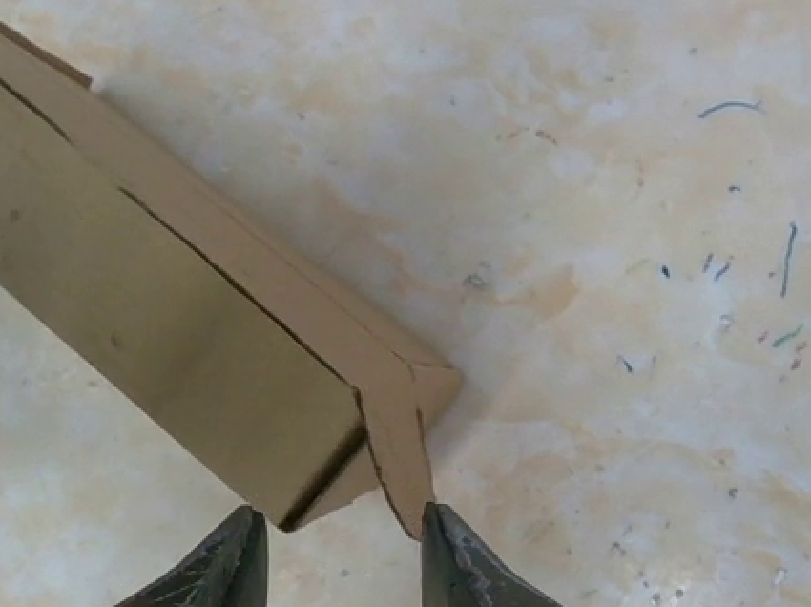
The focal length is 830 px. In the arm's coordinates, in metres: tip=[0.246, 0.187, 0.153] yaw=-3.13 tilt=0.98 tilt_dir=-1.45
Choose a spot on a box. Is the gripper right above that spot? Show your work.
Box: pixel (283, 378)
Spot straight below the gripper: (414, 507)
Error right in the image ≈ -0.024 m
Error up in the image ≈ 0.033 m
Image right, in the arm's axes = (cos(yaw), sin(yaw)) = (cos(-3.13), sin(-3.13)) = (-1.000, -0.012)
Image up, in the arm's axes = (-sin(yaw), cos(yaw)) = (0.012, -1.000)
Move = error right × image right + error up × image up = -0.024 × (-1.000, -0.012) + 0.033 × (0.012, -1.000) = (0.024, -0.033) m
Goal = tip + move = (0.246, 0.187) + (0.024, -0.033) = (0.270, 0.154) m
Distance to move = √(0.024² + (-0.033)²) = 0.041 m
Lined up (within 0.02 m)? 0.041 ≥ 0.02, so no
